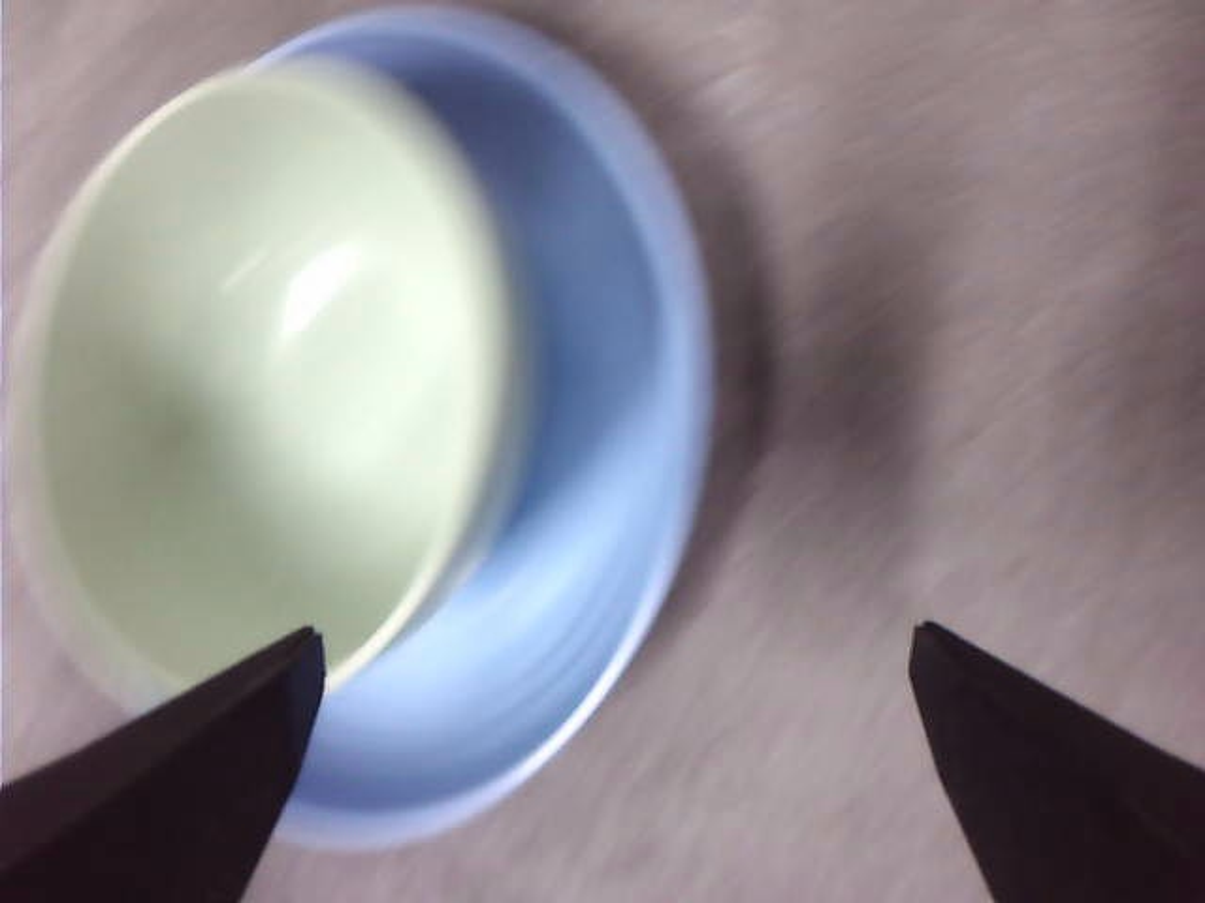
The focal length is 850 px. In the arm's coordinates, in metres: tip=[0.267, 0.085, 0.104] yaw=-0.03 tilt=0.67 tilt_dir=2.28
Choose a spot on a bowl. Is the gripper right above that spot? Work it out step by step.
Bowl: at (247, 377)
Going straight down, the gripper lands at: (786, 613)
Error right in the picture ≈ -0.148 m
Error up in the picture ≈ 0.062 m
Picture right, in the arm's axes = (cos(yaw), sin(yaw)) = (cos(-0.03), sin(-0.03)) = (1.000, -0.030)
Picture up, in the arm's axes = (-sin(yaw), cos(yaw)) = (0.030, 1.000)
Move = error right · picture right + error up · picture up = -0.148 · (1.000, -0.030) + 0.062 · (0.030, 1.000) = (-0.146, 0.066) m
Target = tip + move = (0.267, 0.085) + (-0.146, 0.066) = (0.121, 0.151) m
Distance to move = √((-0.146)² + 0.066²) = 0.160 m
Lined up (within 0.02 m)? 0.160 ≥ 0.02, so no
